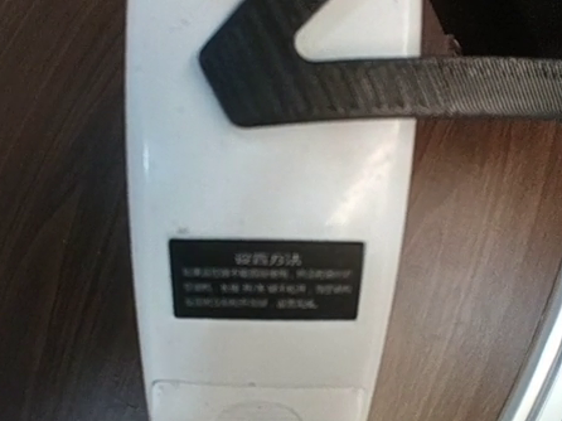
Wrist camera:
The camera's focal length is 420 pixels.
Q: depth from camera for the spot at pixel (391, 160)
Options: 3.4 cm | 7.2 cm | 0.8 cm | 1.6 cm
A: 7.2 cm
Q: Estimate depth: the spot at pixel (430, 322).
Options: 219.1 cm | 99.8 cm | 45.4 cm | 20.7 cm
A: 20.7 cm
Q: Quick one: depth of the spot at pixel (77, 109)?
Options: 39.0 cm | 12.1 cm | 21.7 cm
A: 21.7 cm
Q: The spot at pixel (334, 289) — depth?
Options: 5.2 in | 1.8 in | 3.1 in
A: 3.1 in
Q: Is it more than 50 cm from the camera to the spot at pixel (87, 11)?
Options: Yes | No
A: No
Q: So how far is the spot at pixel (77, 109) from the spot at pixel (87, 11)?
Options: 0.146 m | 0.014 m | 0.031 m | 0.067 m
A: 0.067 m
